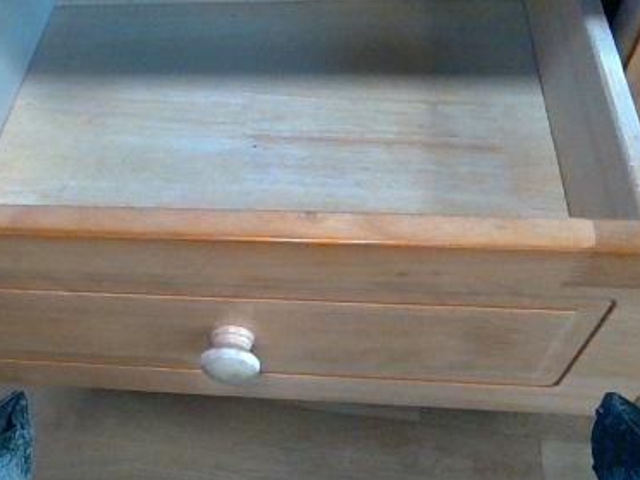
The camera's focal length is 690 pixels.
Query: From the small round knob located at column 229, row 353, which vertical direction in the image leads to the drawer located at column 260, row 231? Say up or down.
Result: Up
Query: So in this frame, is the small round knob located at column 229, row 353 off to the right or the left of the gripper?
Result: Left
Query: Would the gripper's fingertips be past the drawer located at column 260, row 231 after a 30 centimetres push forward?
Result: Yep
